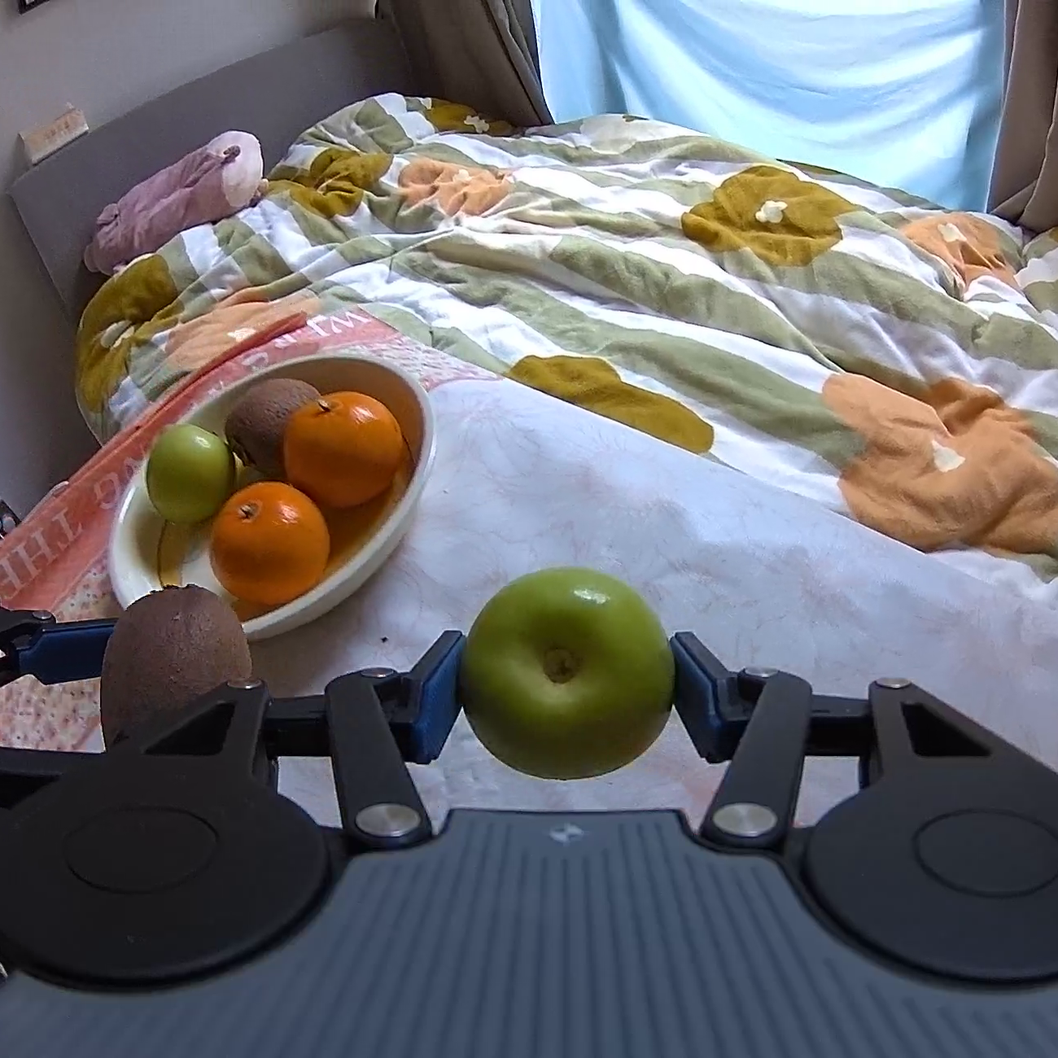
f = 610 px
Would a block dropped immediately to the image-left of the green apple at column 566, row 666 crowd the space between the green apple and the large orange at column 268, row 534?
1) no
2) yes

2) yes

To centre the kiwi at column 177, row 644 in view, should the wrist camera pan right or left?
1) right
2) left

2) left

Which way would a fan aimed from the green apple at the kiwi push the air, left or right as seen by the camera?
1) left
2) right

1) left

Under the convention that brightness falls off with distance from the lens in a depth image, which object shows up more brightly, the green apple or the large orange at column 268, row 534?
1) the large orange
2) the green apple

2) the green apple

